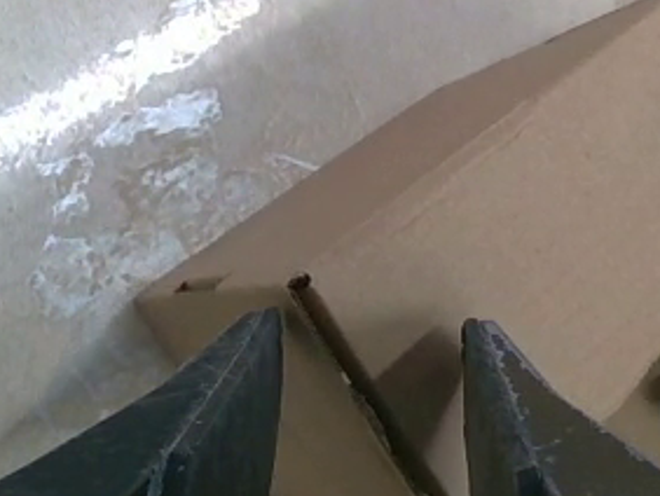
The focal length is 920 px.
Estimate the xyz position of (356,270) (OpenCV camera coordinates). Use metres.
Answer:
(0.004, 0.003, 0.145)

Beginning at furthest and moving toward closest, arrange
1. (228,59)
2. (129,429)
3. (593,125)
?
(228,59) → (593,125) → (129,429)

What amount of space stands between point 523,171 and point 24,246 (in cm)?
12.4

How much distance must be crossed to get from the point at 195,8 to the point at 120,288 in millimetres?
76

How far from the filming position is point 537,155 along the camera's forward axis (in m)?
0.160

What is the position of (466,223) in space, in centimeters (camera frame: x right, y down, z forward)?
(2.3, -0.4, 15.3)

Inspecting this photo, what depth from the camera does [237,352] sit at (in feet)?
0.408

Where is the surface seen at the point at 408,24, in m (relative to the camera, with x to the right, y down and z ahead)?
(0.024, -0.068, 0.272)

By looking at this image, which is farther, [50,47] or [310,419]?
[50,47]

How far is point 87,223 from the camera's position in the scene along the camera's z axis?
22.9cm

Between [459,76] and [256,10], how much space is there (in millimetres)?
68

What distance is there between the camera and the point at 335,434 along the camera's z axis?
16.1cm

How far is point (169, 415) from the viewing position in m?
0.102

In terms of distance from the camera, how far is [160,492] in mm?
83

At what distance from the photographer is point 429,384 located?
0.150 m

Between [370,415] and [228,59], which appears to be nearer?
[370,415]

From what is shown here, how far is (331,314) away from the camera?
14.3cm

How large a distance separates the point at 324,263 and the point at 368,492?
47mm

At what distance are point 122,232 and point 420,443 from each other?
0.368ft

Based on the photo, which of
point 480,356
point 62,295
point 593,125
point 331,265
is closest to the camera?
point 480,356

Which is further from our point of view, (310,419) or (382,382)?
(310,419)

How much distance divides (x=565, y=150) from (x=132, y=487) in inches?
4.20

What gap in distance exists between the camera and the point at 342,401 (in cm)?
15.0
